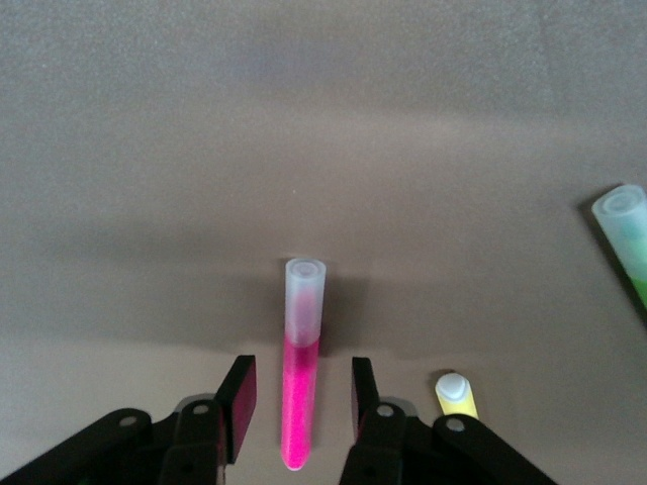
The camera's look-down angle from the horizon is 59°.
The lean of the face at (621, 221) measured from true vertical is 68°.
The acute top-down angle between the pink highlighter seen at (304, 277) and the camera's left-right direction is 86°.
